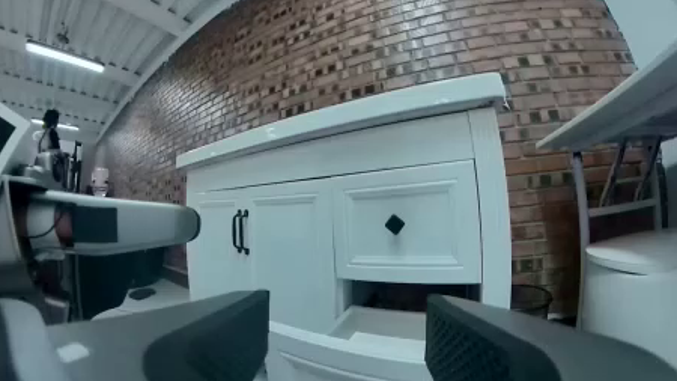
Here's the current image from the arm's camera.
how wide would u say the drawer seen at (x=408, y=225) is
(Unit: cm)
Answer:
27.6 cm.
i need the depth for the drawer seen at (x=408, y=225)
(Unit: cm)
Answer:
40.6 cm.
